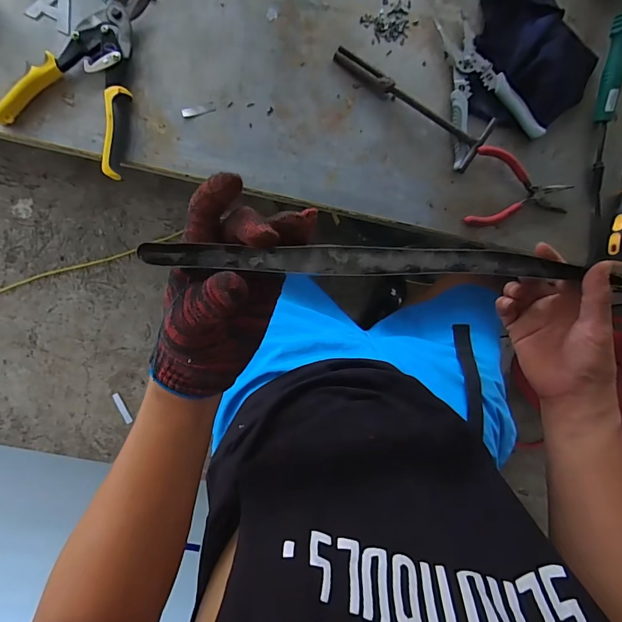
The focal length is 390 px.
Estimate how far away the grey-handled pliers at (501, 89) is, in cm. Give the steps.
Edge pixels: (436, 19), (455, 170)
True size parallel to the image plane ≈ 20.1 cm
Size in the image = √((455 − 436)² + (170 − 19)²) = 152 px
Distance = focal length × true size ÷ size in the image = 390 × 20.1 ÷ 152 = 51.6 cm
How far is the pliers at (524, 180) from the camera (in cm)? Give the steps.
Edge pixels: (463, 220), (573, 186)
True size parallel to the image plane ≈ 15.3 cm
Size in the image = √((573 − 463)² + (220 − 186)²) = 115 px
Distance = focal length × true size ÷ size in the image = 390 × 15.3 ÷ 115 = 51.9 cm
